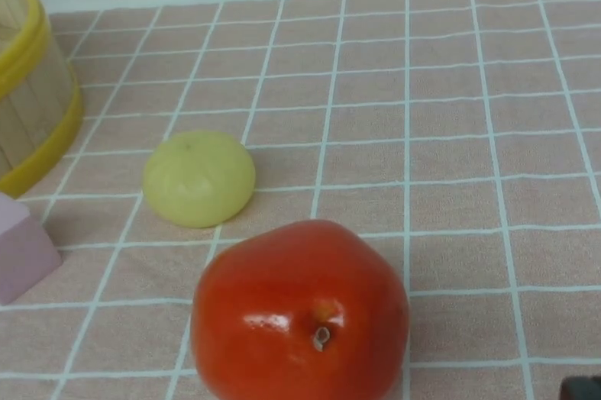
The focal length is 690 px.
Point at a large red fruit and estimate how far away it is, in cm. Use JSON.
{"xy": [301, 298], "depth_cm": 22.1}
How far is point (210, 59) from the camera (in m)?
0.486
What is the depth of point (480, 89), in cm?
43.2
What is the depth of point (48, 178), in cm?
39.9
